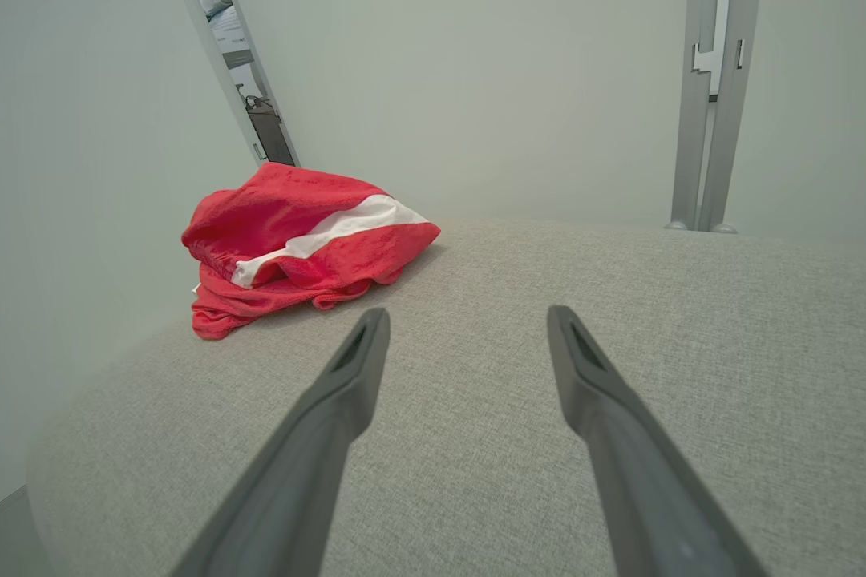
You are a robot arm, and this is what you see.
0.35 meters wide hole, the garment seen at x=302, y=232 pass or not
yes

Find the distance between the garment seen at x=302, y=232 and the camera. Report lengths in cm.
37.1

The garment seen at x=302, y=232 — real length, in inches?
8.4

